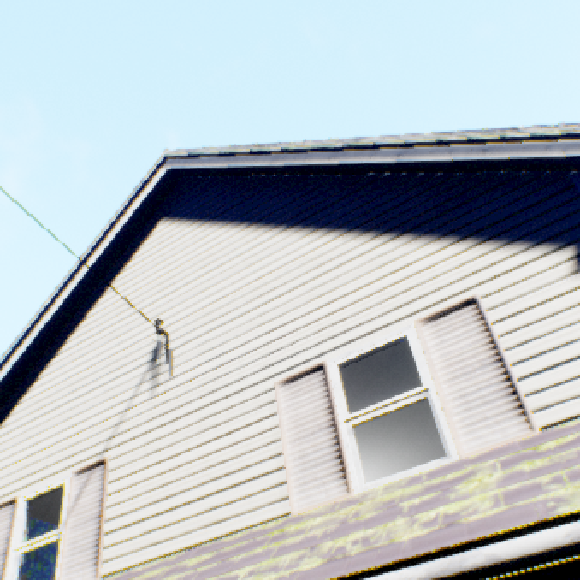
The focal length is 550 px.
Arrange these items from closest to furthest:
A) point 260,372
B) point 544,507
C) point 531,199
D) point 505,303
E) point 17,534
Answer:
point 544,507
point 505,303
point 531,199
point 260,372
point 17,534

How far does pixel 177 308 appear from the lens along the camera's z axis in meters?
8.08

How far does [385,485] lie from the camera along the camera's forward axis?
486 centimetres

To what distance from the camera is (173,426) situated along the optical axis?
6.74 meters

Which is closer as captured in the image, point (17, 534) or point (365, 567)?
point (365, 567)

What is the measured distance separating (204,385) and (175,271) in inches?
95.2

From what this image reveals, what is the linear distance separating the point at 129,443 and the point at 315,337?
288 cm

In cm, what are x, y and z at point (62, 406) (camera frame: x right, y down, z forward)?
(-349, 179, 822)

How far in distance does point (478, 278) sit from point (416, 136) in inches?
77.6

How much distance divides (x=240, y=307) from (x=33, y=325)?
13.2 ft

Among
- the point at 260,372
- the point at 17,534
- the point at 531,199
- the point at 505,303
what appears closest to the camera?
the point at 505,303

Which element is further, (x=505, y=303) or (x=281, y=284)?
(x=281, y=284)

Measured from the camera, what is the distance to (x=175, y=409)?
690 centimetres

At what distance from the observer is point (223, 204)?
29.4 feet

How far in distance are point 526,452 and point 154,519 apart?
414 centimetres

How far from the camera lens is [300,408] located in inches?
231

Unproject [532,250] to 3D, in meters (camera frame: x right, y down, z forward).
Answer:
(2.42, -0.37, 5.54)

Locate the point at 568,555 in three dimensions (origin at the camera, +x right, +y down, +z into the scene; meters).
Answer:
(1.49, 1.41, 2.77)

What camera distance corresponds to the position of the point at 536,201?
5.87m

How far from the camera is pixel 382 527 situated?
3882 mm

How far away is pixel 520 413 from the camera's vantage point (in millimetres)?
4640

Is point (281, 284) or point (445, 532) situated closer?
point (445, 532)

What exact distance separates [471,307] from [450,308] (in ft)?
0.68
